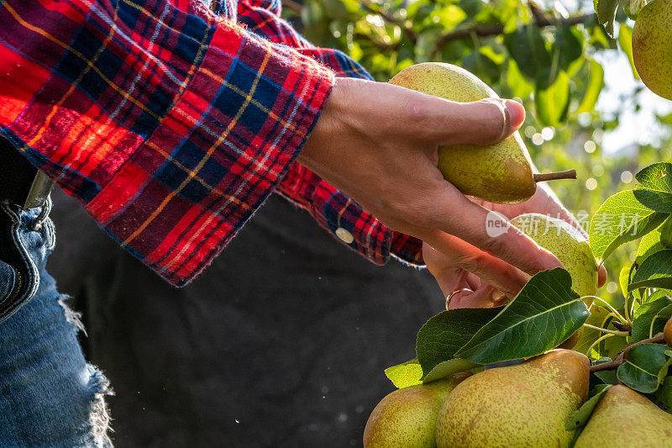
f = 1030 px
distance the surface at (514, 164) to the pear at (474, 160) (centimetres) = 2.9
distance the green leaf at (529, 322) to the surface at (143, 205) (centimetres) = 23.5
distance the surface at (625, 233) to the surface at (268, 70) (centimetres) = 23.4
depth at the pear at (474, 160) (centimetres) = 62.0
the surface at (625, 233) range from camera (centimetres) = 61.7
camera-to-green leaf at (529, 322) distance (centimetres) = 55.4
